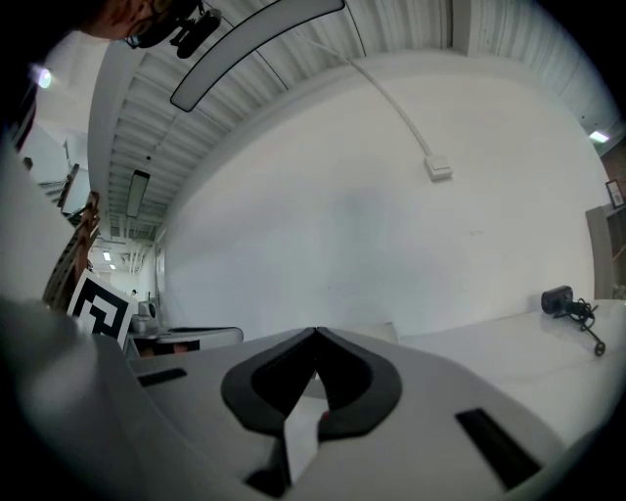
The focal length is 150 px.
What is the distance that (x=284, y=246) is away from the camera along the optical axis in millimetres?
694

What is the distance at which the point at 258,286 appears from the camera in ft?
2.43

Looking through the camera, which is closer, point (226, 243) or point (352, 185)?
point (352, 185)

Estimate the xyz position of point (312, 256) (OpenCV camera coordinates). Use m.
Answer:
(-0.007, 0.021, 0.624)

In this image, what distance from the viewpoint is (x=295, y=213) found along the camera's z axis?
2.247 feet

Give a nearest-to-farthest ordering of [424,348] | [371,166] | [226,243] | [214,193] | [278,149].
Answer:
[424,348]
[371,166]
[278,149]
[226,243]
[214,193]

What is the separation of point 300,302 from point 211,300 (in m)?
0.78

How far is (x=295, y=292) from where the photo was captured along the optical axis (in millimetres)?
641

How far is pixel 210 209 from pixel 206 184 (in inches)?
15.15

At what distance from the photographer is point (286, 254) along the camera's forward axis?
0.68 m

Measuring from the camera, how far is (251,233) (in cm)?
80.1

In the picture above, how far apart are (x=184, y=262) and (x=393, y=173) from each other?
1.86 metres

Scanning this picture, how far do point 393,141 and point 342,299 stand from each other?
716 mm

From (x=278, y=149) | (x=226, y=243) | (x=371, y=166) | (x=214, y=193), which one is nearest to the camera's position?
(x=371, y=166)

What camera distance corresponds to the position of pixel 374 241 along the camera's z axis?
0.52 meters

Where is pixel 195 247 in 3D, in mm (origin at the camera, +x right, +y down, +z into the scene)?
(-1086, -45, 1137)

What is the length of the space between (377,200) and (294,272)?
45.8cm

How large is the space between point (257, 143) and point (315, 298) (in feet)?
3.72

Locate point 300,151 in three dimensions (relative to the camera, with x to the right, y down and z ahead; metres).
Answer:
(-0.073, -0.557, 0.722)

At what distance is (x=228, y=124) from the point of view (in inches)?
44.83

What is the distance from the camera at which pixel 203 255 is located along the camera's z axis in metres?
1.04

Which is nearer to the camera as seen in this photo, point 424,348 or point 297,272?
point 424,348

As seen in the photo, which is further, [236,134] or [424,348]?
[236,134]
